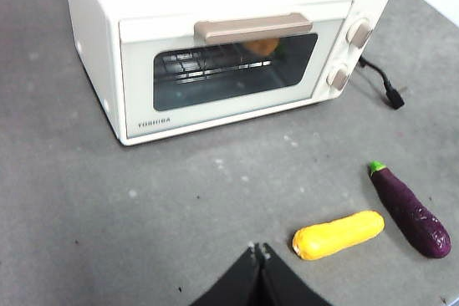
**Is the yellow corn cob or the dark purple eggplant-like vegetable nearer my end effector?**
The yellow corn cob

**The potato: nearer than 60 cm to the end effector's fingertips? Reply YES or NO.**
YES

